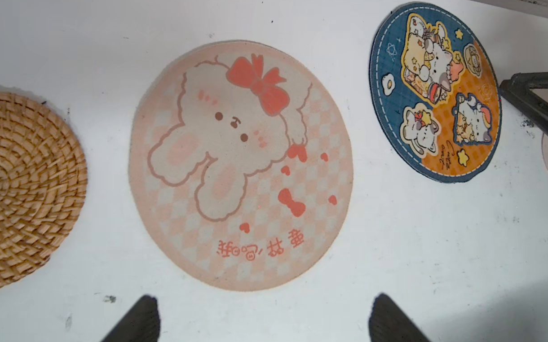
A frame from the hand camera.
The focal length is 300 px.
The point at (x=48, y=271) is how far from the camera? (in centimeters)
Depth: 18.4cm.
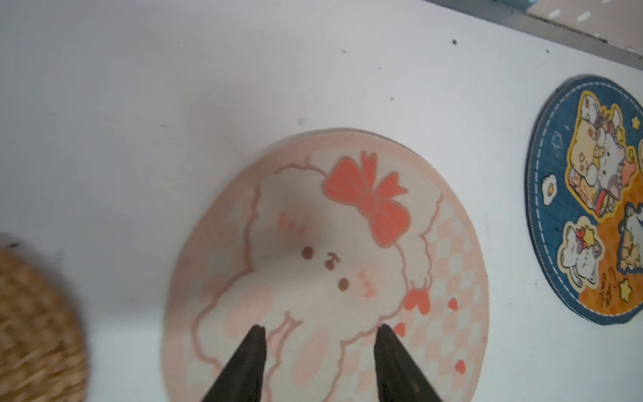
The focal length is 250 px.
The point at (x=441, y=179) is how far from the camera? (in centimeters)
Depth: 15.6cm.
